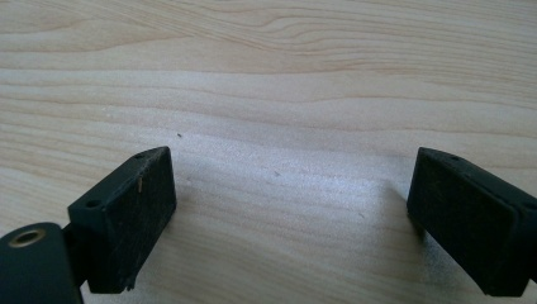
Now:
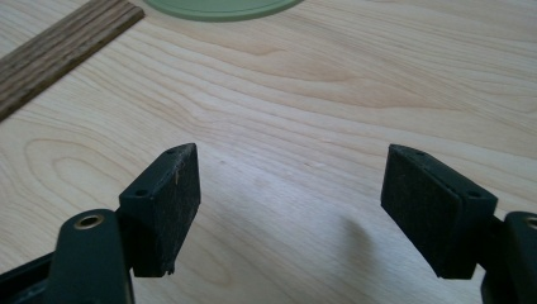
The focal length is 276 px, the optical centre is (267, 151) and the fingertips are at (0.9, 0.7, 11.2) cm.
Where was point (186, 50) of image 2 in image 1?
out of view
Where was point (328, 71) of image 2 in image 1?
[53, 18]
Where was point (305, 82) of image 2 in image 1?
[21, 36]
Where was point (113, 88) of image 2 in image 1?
out of view
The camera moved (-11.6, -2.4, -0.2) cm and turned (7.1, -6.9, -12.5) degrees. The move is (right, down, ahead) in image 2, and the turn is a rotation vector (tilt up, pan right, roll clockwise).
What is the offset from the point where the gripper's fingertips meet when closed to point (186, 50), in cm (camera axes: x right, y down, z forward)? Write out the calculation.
In image 1: out of view, so can't triangulate
Depth ≈ 18.0 cm
Right of the camera = (x - centre x) * depth / focal length = (186 - 267) * 18.0 / 276 = -5.3 cm
Down from the camera = (y - centre y) * depth / focal length = (50 - 151) * 18.0 / 276 = -6.6 cm
From the fingertips = (right, down, depth) - fingertips = (-5.3, -6.6, 18.0) - (0.9, 0.7, 11.2) = (-6.2, -7.3, 6.8) cm
Between the fingers? no
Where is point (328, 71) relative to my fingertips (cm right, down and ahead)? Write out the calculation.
In image 1: (53, 18)
Lens distortion: small
With the camera's turn undone = (53, 18) rotated by (-7.1, 6.9, 12.5) degrees = (137, 32)
Shift in x = 137 - 328 = -191 px
Pixels from centre = 137 - 267 = -130 px
Depth = (focal length * move right - pixels from centre * move ahead) / shift = (276 * (-11.6) - (-130) * (-0.2)) / (-191) = (-3201.6 - 26) / (-191) = -3227.6 / (-191) = 16.9 cm
Right of the camera = (x - centre x) * depth / focal length = (328 - 267) * 16.9 / 276 = 3.7 cm
Down from the camera = (y - centre y) * depth / focal length = (71 - 151) * 16.9 / 276 = -4.9 cm
From the fingertips = (right, down, depth) - fingertips = (3.7, -4.9, 16.9) - (0.9, 0.7, 11.2) = (2.8, -5.6, 5.7) cm
Between the fingers? no
